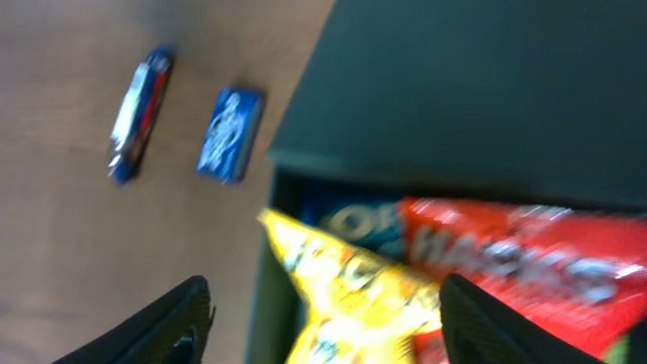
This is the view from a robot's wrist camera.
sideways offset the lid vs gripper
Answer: 8.1 cm to the right
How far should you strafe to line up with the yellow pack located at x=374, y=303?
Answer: 2.7 cm to the right
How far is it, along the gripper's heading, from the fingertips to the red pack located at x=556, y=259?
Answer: About 5.4 cm
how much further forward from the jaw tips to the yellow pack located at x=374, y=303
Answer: About 5.5 cm
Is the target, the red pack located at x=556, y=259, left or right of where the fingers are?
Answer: Right
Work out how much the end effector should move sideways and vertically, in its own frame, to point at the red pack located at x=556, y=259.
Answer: 11.2 cm to the right, 2.7 cm down
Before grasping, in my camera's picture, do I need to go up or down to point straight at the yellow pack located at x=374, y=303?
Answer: Down
